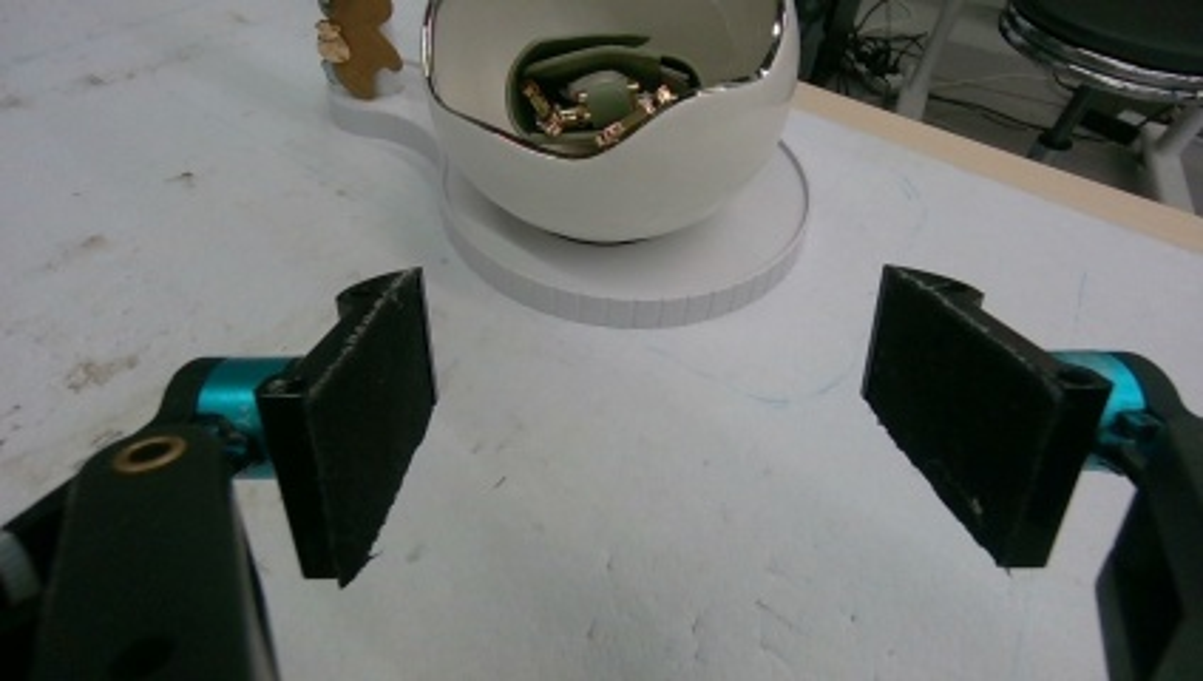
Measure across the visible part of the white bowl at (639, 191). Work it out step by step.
True size ≈ 11.8 cm
Edges: (435, 120), (784, 120)
Apparent size = 784 - 435 = 349 px
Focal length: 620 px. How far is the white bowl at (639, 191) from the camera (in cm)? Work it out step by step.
Depth = focal length × true size / apparent size = 620 × 11.8 / 349 = 21.0 cm
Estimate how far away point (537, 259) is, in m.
0.241
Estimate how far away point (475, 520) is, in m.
0.184
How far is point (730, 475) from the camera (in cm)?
19.9
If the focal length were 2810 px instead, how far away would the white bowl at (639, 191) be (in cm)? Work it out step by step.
Depth = focal length × true size / apparent size = 2810 × 11.8 / 349 = 95.0 cm
